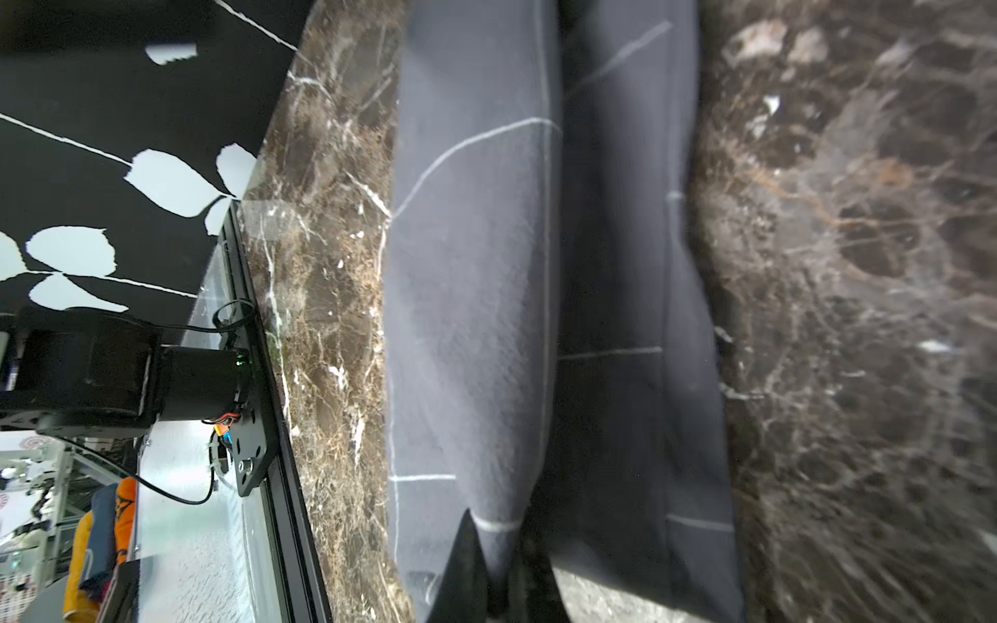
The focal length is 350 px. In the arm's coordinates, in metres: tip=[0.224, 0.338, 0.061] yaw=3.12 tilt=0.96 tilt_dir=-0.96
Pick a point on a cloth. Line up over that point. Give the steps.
Cloth: at (583, 386)
Where the gripper would land: (549, 500)
Gap right in the picture ~ 0.013 m
Gap up in the picture ~ 0.034 m
Picture right, in the arm's axes = (cos(yaw), sin(yaw)) = (cos(3.12), sin(3.12)) = (-1.000, 0.022)
Picture up, in the arm's axes = (-sin(yaw), cos(yaw)) = (-0.022, -1.000)
Move = gap right * picture right + gap up * picture up = 0.013 * (-1.000, 0.022) + 0.034 * (-0.022, -1.000) = (-0.014, -0.034) m
Goal = tip + move = (0.224, 0.338) + (-0.014, -0.034) = (0.210, 0.304) m
Distance to move = sqrt((-0.014)**2 + (-0.034)**2) = 0.037 m
Lined up before moving (within 0.02 m)? 0.037 >= 0.02, so no
